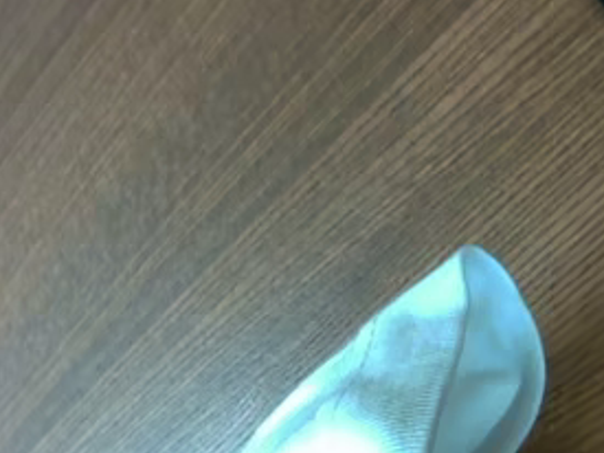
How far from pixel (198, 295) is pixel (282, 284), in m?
0.037 metres.

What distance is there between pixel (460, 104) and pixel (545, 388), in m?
0.079 metres.

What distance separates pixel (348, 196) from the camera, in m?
0.213 metres.

